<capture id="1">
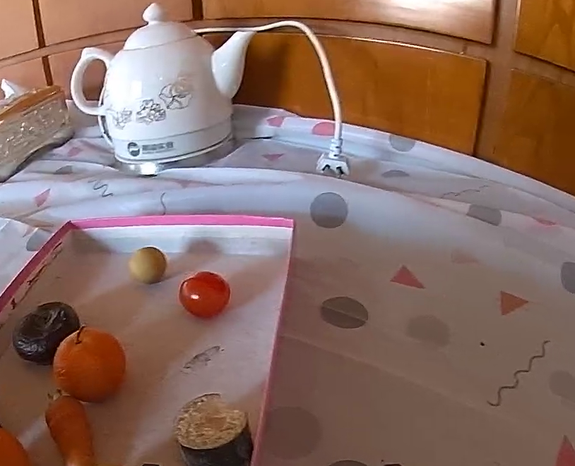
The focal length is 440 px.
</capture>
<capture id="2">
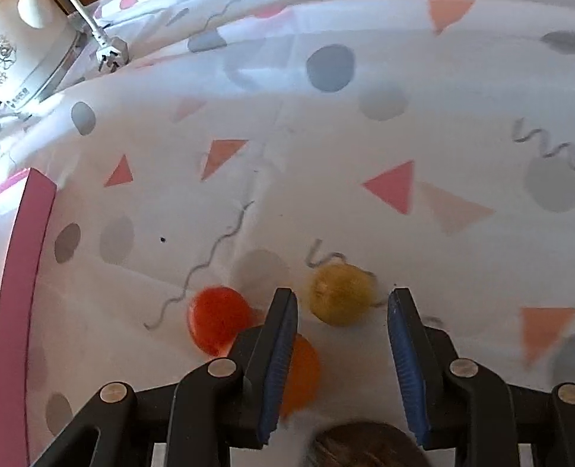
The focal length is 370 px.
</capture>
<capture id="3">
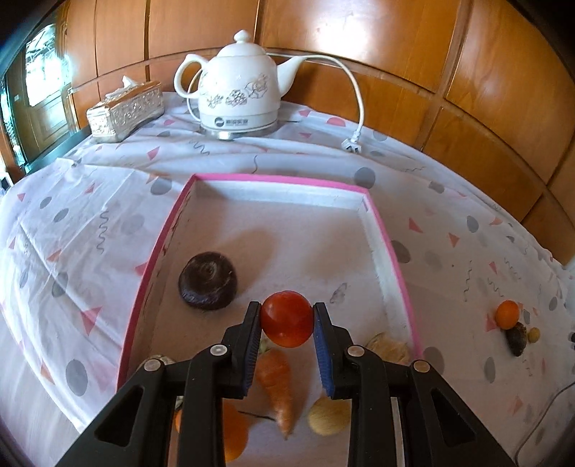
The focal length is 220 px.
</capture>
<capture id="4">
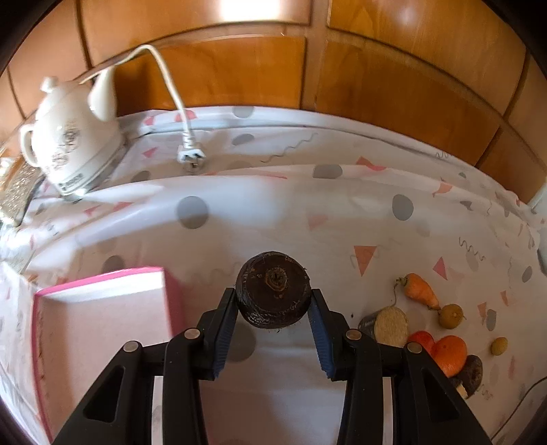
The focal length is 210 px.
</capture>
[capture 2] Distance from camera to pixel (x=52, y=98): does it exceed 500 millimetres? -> nope
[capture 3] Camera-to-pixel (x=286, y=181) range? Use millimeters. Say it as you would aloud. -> two hundred nineteen millimetres
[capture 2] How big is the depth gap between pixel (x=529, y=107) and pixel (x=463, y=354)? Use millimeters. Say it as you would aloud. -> twenty-two millimetres
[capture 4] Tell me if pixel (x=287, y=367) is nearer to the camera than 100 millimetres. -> nope
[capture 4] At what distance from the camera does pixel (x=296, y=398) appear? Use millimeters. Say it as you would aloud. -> one hundred seventeen millimetres
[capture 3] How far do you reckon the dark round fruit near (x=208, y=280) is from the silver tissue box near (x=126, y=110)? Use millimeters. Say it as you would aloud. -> four hundred fifty-eight millimetres
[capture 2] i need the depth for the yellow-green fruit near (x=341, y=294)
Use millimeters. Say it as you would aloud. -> one hundred thirty-six millimetres
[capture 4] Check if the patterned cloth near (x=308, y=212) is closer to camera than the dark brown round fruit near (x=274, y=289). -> nope
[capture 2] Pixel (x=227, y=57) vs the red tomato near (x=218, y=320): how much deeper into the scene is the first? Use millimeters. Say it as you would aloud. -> seventy-three millimetres
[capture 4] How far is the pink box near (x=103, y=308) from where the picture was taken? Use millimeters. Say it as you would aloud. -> one hundred thirty-six millimetres
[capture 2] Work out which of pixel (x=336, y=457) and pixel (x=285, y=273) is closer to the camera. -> pixel (x=336, y=457)
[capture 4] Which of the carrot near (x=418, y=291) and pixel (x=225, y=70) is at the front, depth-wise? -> the carrot near (x=418, y=291)
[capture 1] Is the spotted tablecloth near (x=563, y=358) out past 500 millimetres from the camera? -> nope
